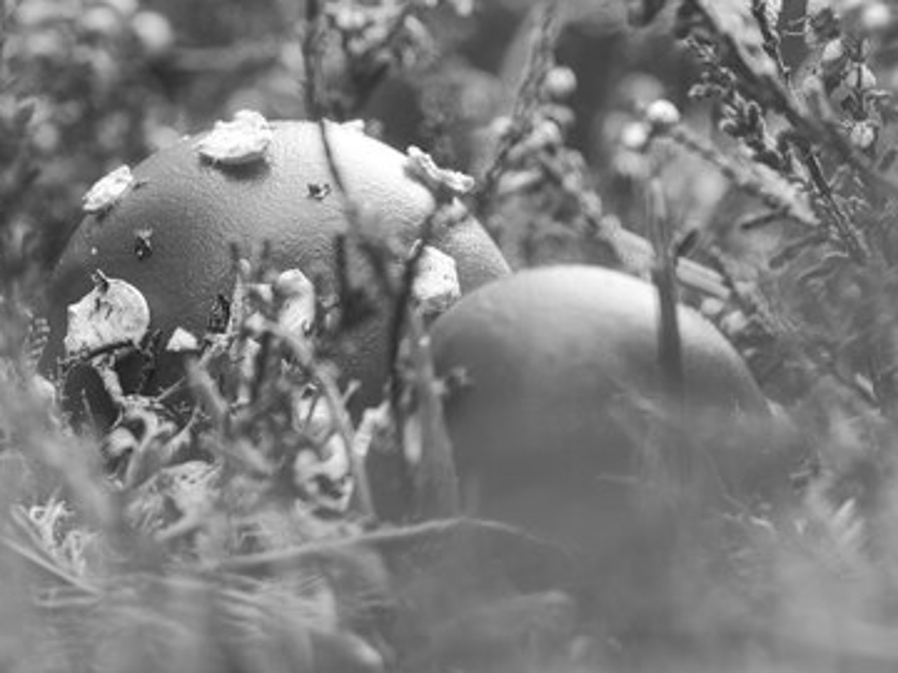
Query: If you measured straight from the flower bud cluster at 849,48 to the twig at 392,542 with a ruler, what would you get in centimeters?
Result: 13.9
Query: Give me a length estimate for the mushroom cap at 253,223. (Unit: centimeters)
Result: 7.8
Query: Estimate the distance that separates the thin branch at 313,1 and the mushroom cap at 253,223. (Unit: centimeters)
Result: 12.3
